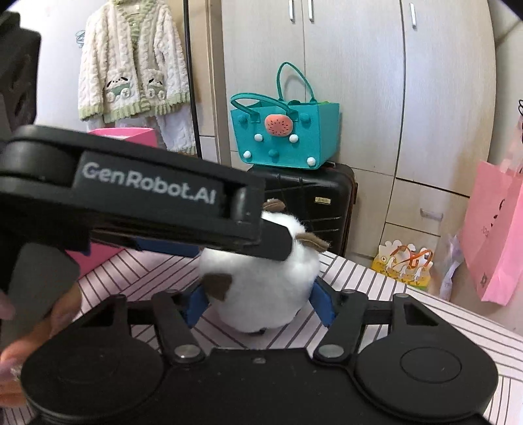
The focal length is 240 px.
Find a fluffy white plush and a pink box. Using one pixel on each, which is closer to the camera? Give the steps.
Fluffy white plush: pixel (265, 294), depth ≈ 13.0 cm
Pink box: pixel (137, 135), depth ≈ 20.6 cm
Comparison: 13.0 < 20.6
Closer: fluffy white plush
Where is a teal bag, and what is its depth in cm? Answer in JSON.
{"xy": [278, 131], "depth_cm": 68.0}
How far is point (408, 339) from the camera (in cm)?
5.3
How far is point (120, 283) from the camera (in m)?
0.193
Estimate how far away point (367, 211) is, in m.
0.890
